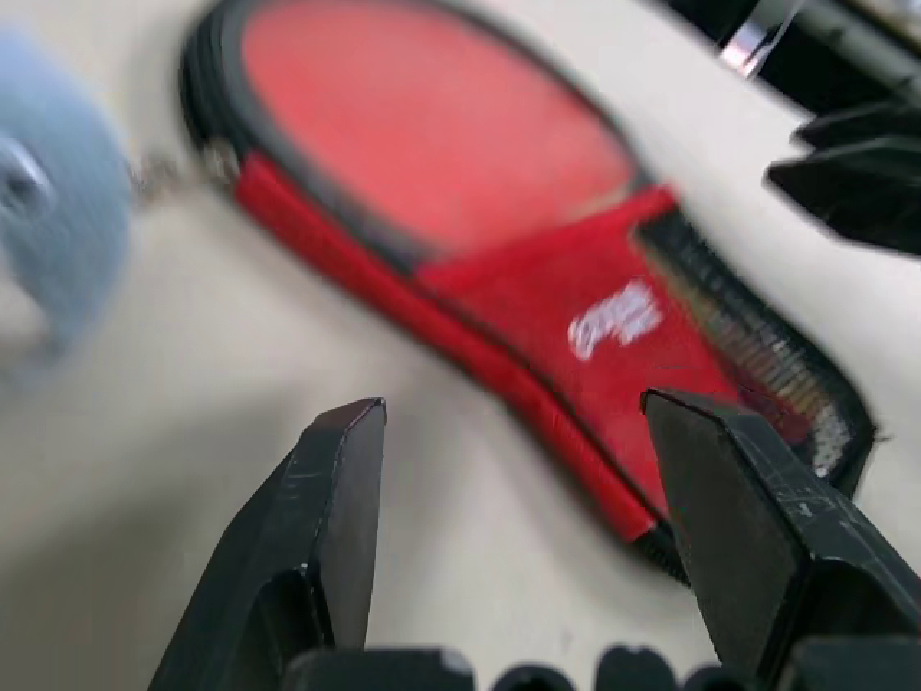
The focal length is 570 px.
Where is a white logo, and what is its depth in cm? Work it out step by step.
Position in the image: (613, 318)
Opposite edges: (600, 302), (626, 345)
Size in the image = √((626 - 600)² + (345 - 302)²) = 50 px
True size ≈ 1.7 cm
Distance = focal length × true size / size in the image = 570 × 1.7 / 50 = 19.4 cm
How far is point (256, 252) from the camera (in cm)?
14.8
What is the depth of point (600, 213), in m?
0.223
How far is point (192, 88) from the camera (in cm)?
16.1
